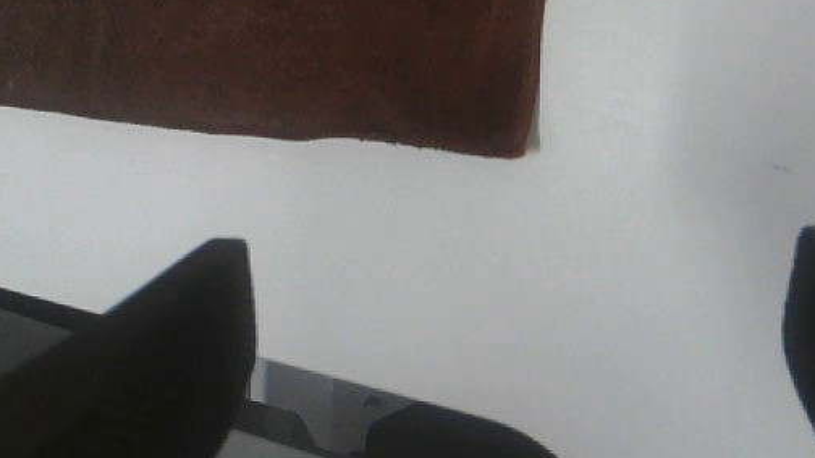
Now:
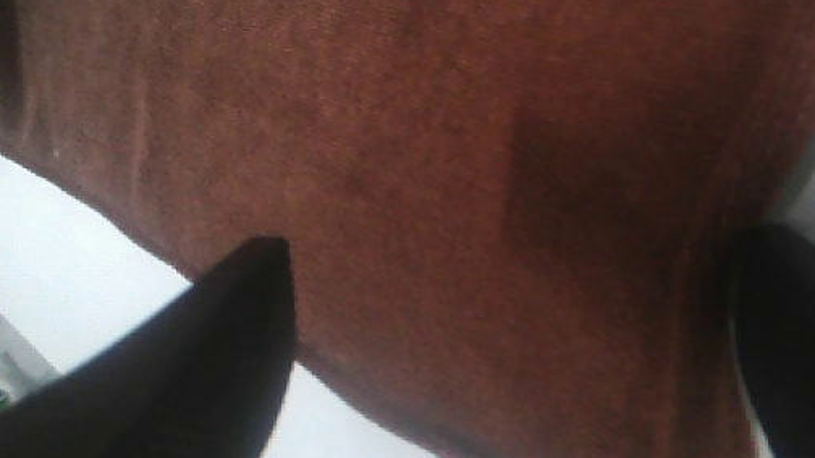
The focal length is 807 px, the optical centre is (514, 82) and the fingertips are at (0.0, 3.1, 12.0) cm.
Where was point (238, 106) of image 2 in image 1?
out of view
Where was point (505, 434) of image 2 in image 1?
[391, 112]
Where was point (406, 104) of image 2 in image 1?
out of view
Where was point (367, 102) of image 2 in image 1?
out of view
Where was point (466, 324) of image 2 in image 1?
[362, 57]
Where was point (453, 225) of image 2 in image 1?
[348, 0]
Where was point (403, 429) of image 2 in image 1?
[330, 137]
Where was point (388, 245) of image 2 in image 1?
[306, 31]
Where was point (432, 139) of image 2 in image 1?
out of view
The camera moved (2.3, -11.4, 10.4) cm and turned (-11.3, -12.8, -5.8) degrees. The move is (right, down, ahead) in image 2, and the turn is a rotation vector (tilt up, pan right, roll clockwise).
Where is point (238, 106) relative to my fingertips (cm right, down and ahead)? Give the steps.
Same point in image 1: out of view, so can't triangulate
Estimated depth ≈ 20.3 cm
Right of the camera = (x - centre x) * depth / focal length = (238 - 514) * 20.3 / 807 = -6.9 cm
Down from the camera = (y - centre y) * depth / focal length = (106 - 82) * 20.3 / 807 = 0.6 cm
Offset = (right, down, depth) - fingertips = (-6.9, 0.6, 20.3) - (0.0, 3.1, 12.0) = (-6.9, -2.5, 8.3) cm
If I closed now, would that point be between the fingertips? no
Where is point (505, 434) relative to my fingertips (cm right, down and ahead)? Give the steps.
Same point in image 1: (391, 112)
Lens distortion: small
Corrected for the turn = (391, 112) rotated by (11.3, 12.8, 5.8) degrees = (578, -52)
Shift in y = -52 - 434 = -486 px
Pixels from centre = -52 - 82 = -134 px
Depth = (focal length * move down - pixels from centre * move ahead) / shift = (807 * (-11.4) - (-134) * 10.4) / (-486) = (-9199.8 - (-1393.6)) / (-486) = -7806.2 / (-486) = 16.1 cm
Right of the camera = (x - centre x) * depth / focal length = (505 - 514) * 16.1 / 807 = -0.2 cm
Down from the camera = (y - centre y) * depth / focal length = (434 - 82) * 16.1 / 807 = 7.0 cm
Offset = (right, down, depth) - fingertips = (-0.2, 7.0, 16.1) - (0.0, 3.1, 12.0) = (-0.2, 3.9, 4.1) cm
If I closed now, would that point be between the fingertips? no
